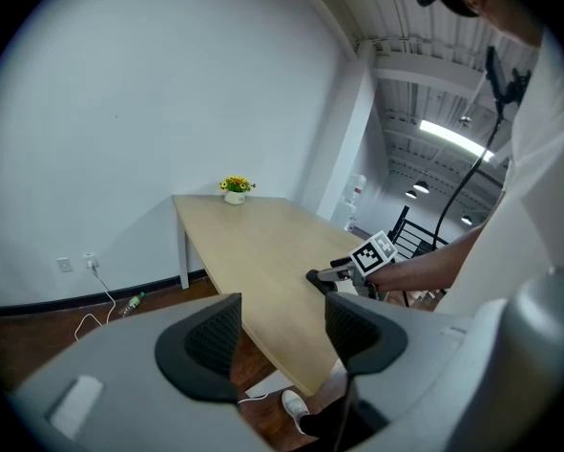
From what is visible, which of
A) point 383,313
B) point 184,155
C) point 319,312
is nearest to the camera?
point 383,313

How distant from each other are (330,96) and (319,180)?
35.29 inches

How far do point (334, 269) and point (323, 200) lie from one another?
1266 mm

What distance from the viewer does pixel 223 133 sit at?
74.9cm

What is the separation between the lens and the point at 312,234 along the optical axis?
79.2 centimetres

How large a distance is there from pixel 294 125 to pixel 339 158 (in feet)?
1.872

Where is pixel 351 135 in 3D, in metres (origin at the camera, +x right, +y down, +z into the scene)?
(0.733, -0.963, 1.288)

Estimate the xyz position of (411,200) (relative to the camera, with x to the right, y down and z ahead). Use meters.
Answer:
(4.108, -0.828, 3.601)

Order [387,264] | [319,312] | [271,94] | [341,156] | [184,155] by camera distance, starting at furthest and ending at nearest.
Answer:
1. [341,156]
2. [271,94]
3. [184,155]
4. [319,312]
5. [387,264]

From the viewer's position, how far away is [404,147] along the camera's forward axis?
265.3 cm

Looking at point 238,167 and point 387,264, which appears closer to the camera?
point 387,264

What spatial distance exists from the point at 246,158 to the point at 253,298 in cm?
91.2

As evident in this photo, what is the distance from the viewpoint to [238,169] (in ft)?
3.082

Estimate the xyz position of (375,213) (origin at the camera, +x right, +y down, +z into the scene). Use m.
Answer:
(3.164, -0.426, 4.356)

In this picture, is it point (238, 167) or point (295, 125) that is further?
point (295, 125)

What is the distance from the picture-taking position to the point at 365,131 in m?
2.018

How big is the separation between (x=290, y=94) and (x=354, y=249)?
1.217 m

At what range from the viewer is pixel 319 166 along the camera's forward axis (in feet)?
4.751

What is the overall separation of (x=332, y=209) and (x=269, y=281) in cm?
157.5

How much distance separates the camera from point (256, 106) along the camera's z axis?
783 mm

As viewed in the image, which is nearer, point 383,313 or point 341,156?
point 383,313

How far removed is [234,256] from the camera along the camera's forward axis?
1.454 feet

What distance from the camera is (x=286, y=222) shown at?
844 millimetres
